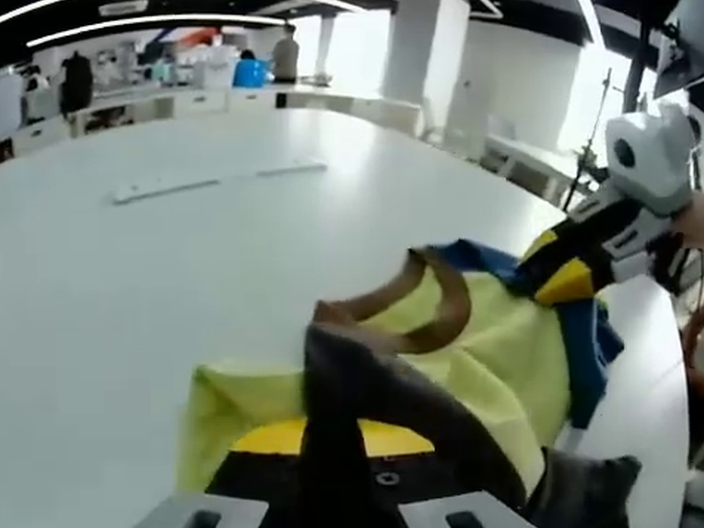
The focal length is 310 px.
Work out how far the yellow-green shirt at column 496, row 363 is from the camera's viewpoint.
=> 14.7 cm.
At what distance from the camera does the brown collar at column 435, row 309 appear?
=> 20.1 cm.
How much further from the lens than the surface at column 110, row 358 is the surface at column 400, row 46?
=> 354.0 cm.
